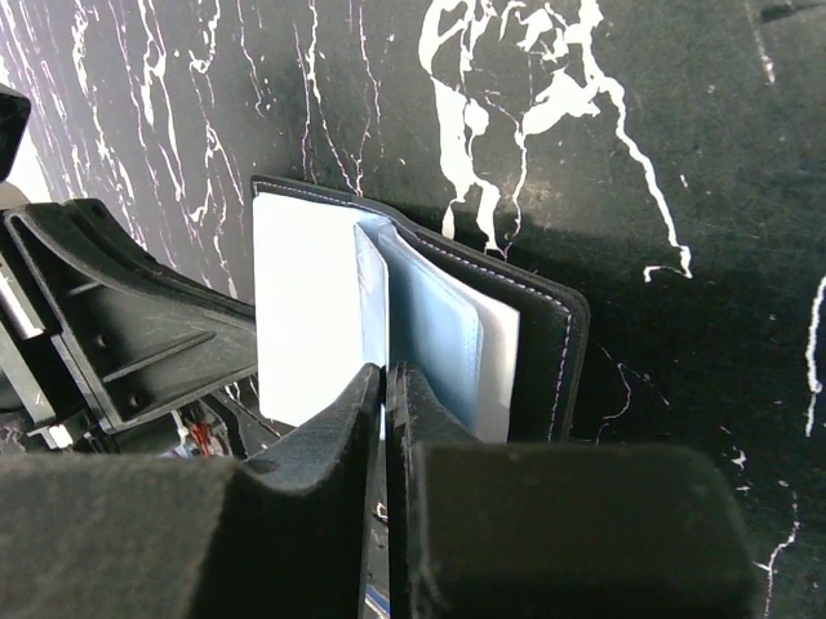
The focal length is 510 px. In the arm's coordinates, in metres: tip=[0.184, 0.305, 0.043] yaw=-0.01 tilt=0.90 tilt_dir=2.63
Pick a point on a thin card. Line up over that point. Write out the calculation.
Thin card: at (371, 297)
Going straight down, the gripper lands at: (386, 371)
Offset right in the picture ~ -0.027 m
Offset up in the picture ~ 0.009 m
Picture right, in the arm's axes = (cos(yaw), sin(yaw)) = (cos(-0.01), sin(-0.01)) = (1.000, -0.010)
Picture up, in the arm's axes = (-sin(yaw), cos(yaw)) = (0.010, 1.000)
Move = offset right * picture right + offset up * picture up = -0.027 * (1.000, -0.010) + 0.009 * (0.010, 1.000) = (-0.027, 0.009) m
Goal = tip + move = (0.184, 0.305) + (-0.027, 0.009) = (0.157, 0.314) m
Distance to move = sqrt((-0.027)**2 + 0.009**2) = 0.028 m
Lined up before moving (within 0.02 m)? 0.028 >= 0.02, so no
